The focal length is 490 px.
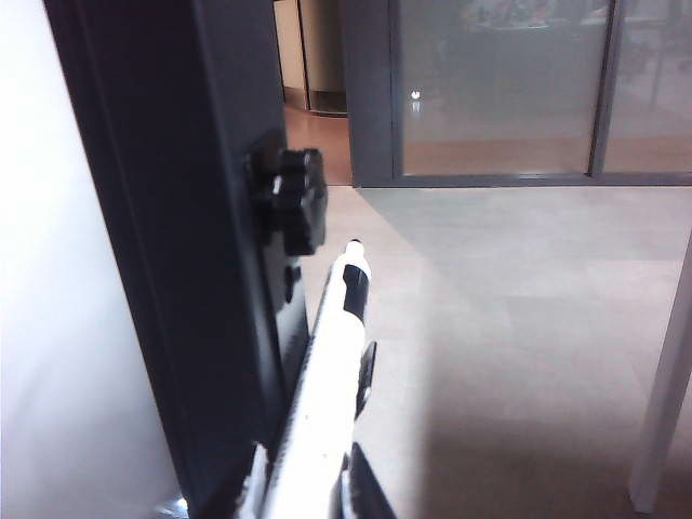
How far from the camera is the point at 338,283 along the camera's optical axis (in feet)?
0.492

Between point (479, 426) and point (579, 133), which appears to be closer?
point (479, 426)

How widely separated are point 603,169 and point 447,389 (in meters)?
1.938

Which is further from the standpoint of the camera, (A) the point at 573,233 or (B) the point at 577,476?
(A) the point at 573,233

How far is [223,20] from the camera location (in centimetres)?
8.1

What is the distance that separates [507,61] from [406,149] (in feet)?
2.289

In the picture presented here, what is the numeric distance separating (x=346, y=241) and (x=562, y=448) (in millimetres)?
1352

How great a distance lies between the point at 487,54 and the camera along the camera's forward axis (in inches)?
101.60

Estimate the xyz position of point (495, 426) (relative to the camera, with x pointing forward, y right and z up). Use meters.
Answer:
(1.295, 0.376, -0.442)

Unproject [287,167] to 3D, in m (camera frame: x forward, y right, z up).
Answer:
(0.095, -0.013, 0.018)

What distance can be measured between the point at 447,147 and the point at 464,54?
0.495 m

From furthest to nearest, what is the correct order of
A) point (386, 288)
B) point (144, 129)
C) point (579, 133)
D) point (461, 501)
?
point (579, 133) > point (386, 288) > point (461, 501) > point (144, 129)

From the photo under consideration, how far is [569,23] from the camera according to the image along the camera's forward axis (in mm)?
2469

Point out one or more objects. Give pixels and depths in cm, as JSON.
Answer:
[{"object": "black knob", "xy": [291, 201], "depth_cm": 9.4}, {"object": "white post", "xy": [660, 411], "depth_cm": 94.5}, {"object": "white marker pen", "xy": [330, 368], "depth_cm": 11.8}]

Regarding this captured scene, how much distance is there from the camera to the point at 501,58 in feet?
8.470

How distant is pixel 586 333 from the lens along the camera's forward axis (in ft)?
5.326

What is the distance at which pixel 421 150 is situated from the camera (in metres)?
2.855

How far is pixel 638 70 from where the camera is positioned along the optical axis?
2.511m
